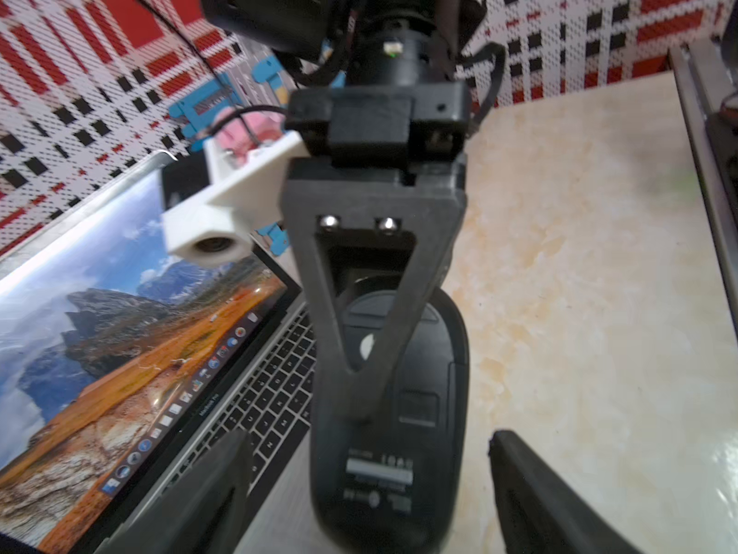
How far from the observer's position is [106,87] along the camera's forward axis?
1.663 ft

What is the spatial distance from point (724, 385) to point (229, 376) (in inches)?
15.14

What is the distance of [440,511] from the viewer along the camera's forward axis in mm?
100

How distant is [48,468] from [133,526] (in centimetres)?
29.2

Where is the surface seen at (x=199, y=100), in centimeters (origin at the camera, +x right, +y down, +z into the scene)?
(-34.0, -33.2, 61.6)

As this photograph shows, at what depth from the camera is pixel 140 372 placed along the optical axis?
28.4 centimetres

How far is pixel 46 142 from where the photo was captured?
1.500 ft

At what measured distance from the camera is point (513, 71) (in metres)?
0.537

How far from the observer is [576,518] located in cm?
6.5

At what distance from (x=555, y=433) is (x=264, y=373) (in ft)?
0.828

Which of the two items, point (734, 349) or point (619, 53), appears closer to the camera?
point (734, 349)

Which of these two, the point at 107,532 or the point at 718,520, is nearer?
the point at 718,520

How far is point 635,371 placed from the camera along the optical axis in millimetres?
205

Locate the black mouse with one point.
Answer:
(431, 365)

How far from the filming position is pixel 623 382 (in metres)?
0.204

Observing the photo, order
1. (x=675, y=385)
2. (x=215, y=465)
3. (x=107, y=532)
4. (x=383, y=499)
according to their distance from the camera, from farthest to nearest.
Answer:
(x=107, y=532), (x=675, y=385), (x=383, y=499), (x=215, y=465)

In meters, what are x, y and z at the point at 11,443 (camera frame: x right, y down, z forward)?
(-0.272, 0.119, 0.234)

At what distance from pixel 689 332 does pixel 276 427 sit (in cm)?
31.1
